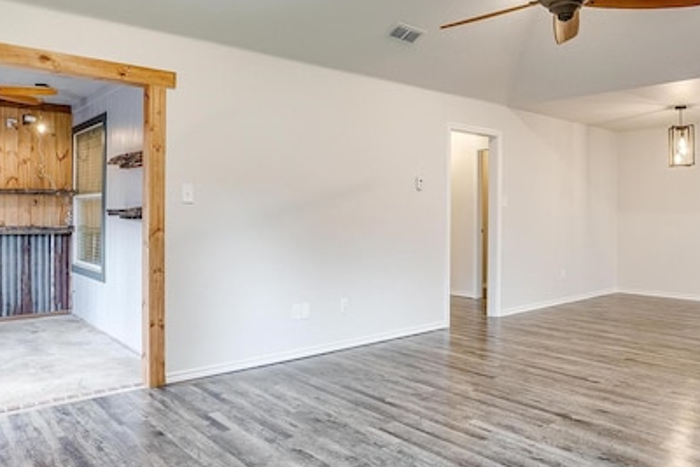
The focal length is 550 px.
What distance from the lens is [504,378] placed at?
13.6 feet

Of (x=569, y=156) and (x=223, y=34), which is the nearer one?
(x=223, y=34)

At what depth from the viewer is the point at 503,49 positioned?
5273 millimetres

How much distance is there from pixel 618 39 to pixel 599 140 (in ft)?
12.2

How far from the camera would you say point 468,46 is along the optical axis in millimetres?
5041

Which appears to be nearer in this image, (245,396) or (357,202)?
(245,396)

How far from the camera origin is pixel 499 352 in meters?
4.92

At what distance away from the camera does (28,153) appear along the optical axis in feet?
22.7

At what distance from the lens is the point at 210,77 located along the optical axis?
426 centimetres

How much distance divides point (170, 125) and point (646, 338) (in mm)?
4881

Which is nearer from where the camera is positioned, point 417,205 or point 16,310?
point 417,205

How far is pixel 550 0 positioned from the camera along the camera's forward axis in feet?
9.43

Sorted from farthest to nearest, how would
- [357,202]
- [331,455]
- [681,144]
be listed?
[681,144]
[357,202]
[331,455]

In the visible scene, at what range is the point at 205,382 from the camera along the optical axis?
13.7ft

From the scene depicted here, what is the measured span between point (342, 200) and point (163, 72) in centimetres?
187

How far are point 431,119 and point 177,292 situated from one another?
3133 mm

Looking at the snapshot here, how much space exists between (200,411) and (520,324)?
3.81m

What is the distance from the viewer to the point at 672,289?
7.97 m

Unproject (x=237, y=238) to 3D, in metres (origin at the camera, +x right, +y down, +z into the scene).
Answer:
(-0.89, 0.04, 4.44)

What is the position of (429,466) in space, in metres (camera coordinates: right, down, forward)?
(0.40, 1.16, 2.75)

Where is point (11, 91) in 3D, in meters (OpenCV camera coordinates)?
(-2.98, -1.26, 4.99)

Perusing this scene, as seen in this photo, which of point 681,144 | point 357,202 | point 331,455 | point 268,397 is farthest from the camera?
point 681,144

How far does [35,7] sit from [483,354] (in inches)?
168
